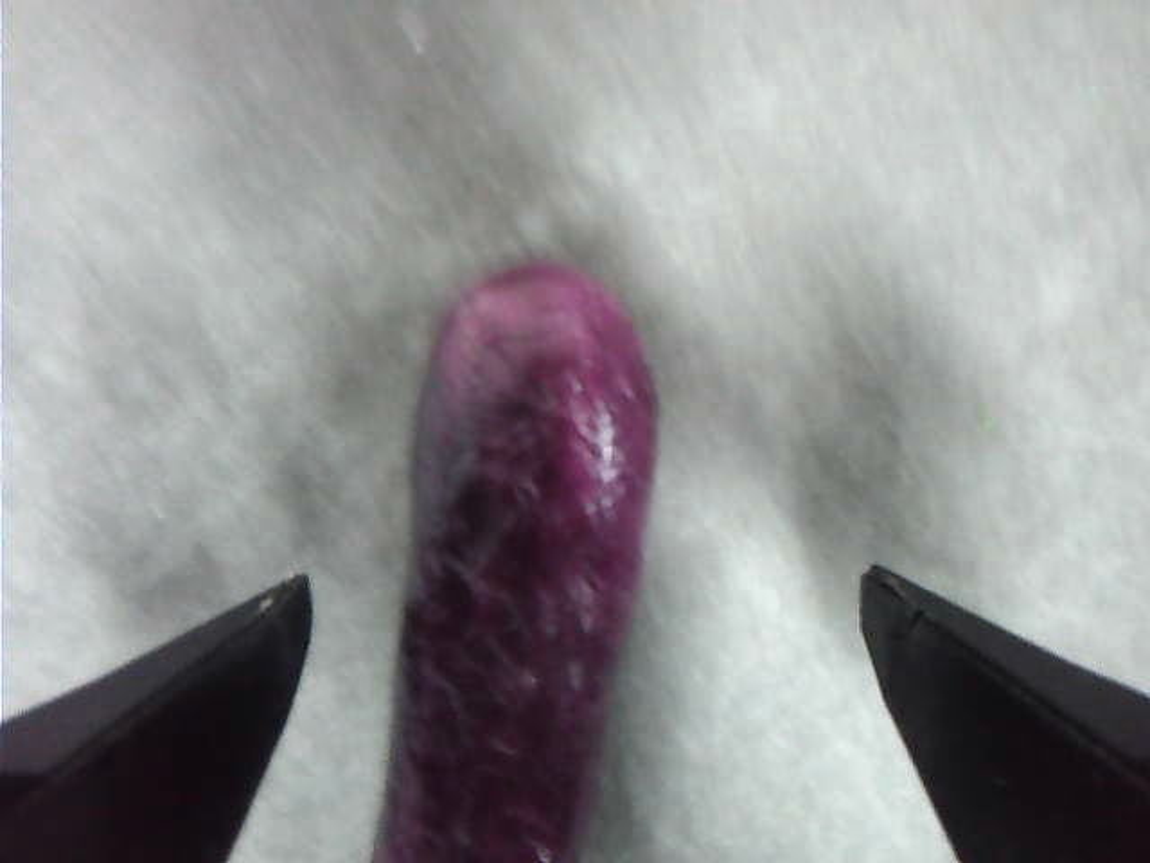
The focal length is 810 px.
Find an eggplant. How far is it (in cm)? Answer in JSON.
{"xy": [532, 466], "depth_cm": 13.3}
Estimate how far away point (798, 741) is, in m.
0.160
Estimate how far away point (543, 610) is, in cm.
13.4
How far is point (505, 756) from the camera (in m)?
0.134
